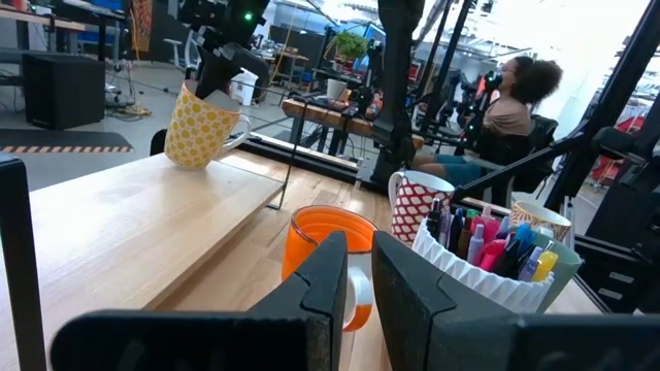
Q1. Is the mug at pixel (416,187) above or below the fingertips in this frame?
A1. Above.

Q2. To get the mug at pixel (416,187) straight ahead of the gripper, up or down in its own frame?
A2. Down.

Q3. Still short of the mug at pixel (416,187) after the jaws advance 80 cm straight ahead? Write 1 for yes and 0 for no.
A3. 0

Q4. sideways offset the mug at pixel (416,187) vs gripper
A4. Right: 12.0 cm.

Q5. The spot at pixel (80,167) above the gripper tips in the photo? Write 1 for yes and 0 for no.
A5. 1.

